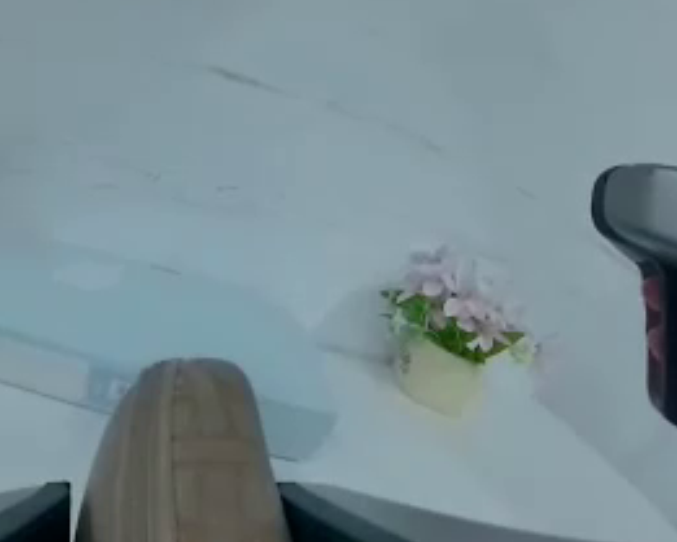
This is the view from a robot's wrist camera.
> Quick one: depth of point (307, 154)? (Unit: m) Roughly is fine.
about 0.49m
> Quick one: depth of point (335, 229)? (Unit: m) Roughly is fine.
about 0.53m
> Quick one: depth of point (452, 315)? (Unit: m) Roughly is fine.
about 0.49m
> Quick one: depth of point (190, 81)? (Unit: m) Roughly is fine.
about 0.41m
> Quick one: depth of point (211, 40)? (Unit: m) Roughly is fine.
about 0.41m
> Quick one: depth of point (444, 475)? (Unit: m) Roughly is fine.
about 0.41m
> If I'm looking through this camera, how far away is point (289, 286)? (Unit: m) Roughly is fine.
about 0.53m
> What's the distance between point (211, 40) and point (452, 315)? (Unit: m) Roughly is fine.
about 0.42m
